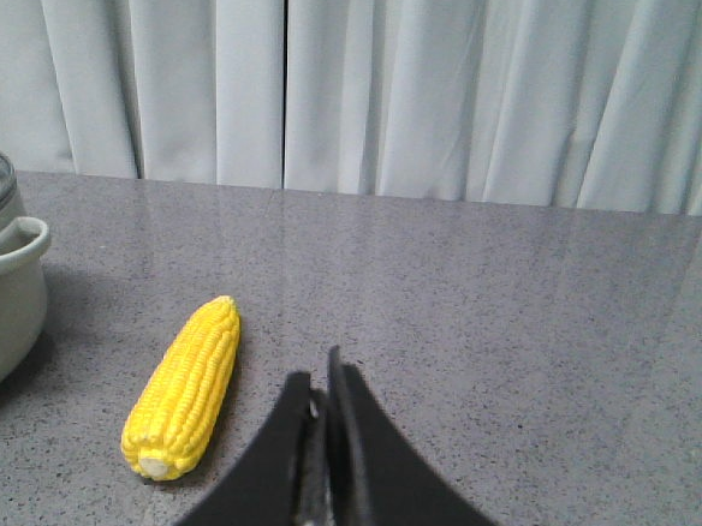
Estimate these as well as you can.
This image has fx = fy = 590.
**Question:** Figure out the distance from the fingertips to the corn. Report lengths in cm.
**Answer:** 26.1 centimeters

